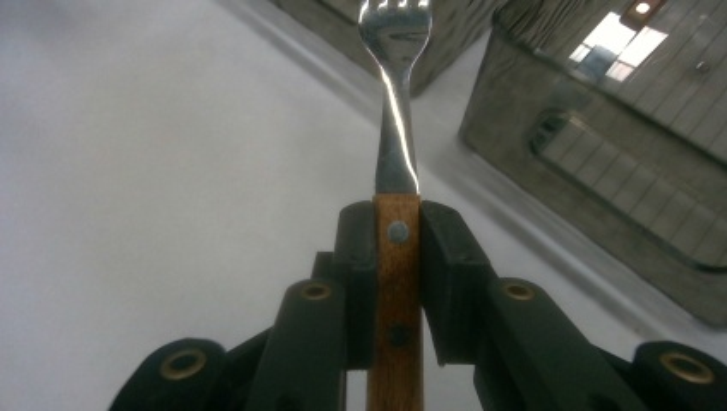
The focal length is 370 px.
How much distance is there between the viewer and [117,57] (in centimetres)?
23.4

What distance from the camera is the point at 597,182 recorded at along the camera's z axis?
15.0cm

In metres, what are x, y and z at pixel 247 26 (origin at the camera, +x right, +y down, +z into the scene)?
(-0.075, -0.116, 0.240)

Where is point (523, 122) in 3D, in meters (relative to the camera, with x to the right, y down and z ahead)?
(0.067, -0.035, 0.156)

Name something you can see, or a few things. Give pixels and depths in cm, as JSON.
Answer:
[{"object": "metal fork", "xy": [395, 103], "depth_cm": 9.8}]

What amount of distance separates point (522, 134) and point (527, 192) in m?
0.04

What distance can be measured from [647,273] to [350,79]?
0.18 meters

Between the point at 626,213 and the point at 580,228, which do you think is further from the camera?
the point at 580,228

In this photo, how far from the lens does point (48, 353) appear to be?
17.0 cm

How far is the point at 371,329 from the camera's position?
0.242 feet

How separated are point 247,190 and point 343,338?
0.15 meters

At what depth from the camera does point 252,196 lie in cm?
19.6

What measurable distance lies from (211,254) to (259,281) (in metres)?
0.03

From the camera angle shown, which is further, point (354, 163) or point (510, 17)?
point (354, 163)

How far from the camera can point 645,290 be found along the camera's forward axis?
170mm

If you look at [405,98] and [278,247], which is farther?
[278,247]

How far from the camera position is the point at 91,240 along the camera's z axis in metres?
0.19

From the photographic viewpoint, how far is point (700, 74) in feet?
0.70
